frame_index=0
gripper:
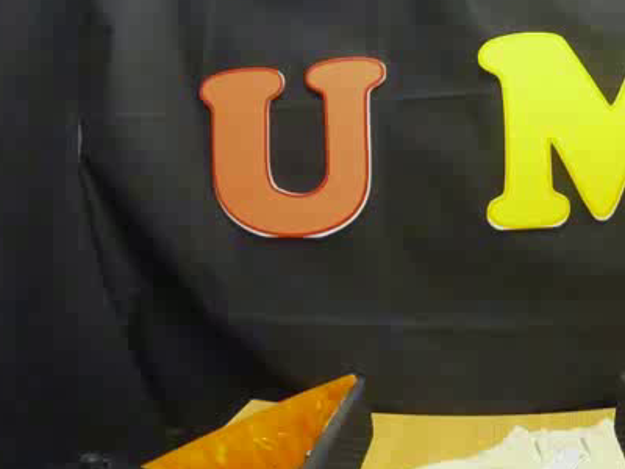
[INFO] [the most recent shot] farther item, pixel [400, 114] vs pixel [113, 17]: Pixel [113, 17].
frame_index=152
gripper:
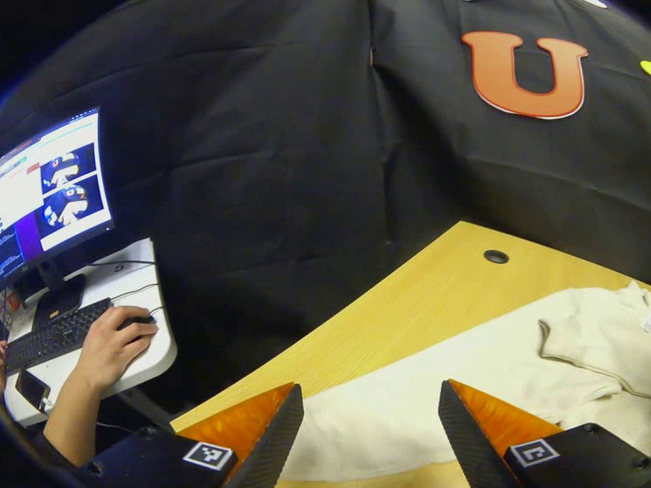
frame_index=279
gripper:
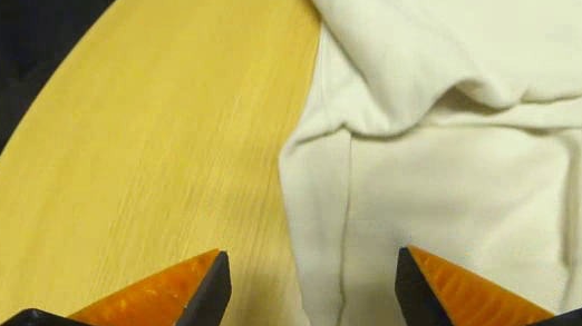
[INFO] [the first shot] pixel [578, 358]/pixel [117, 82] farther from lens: Pixel [117, 82].
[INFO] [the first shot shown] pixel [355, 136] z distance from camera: 689 mm.
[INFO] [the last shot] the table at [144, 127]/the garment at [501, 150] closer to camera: The garment.
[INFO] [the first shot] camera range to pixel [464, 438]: 650 mm.
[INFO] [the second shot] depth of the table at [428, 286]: 402 mm.
